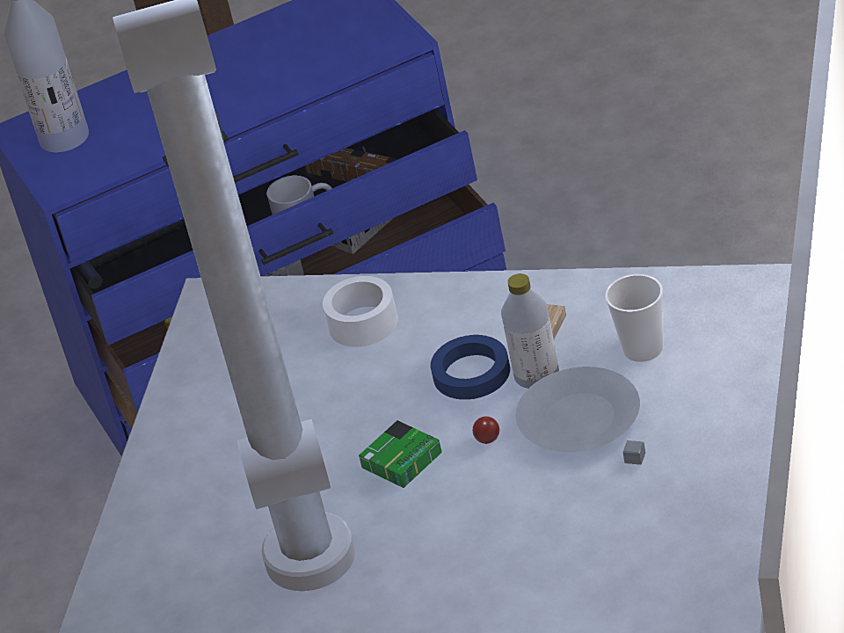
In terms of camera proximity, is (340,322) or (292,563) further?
(340,322)

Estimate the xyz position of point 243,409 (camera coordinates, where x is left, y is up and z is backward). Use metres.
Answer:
(0.225, -0.117, -3.406)

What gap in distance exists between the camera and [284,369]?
11.145 ft

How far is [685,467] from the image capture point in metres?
3.60

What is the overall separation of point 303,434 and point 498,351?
45.7cm

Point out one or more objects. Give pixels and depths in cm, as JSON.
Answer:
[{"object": "plate", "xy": [578, 409], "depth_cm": 371.4}]

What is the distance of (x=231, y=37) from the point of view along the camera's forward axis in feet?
15.83

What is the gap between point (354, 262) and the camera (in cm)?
484.5

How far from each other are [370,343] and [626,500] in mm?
520

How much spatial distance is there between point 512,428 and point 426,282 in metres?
0.36

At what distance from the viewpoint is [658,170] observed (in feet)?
17.41

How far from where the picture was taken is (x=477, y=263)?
4.78m

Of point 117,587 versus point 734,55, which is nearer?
point 117,587

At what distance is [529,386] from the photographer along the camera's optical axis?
376.7 centimetres

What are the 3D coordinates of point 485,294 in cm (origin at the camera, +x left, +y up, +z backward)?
(-9.3, 3.1, -394.3)

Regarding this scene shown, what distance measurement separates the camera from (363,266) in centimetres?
466.8

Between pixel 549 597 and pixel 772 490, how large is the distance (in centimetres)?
78.1

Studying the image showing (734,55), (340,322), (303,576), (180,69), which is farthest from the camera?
(734,55)
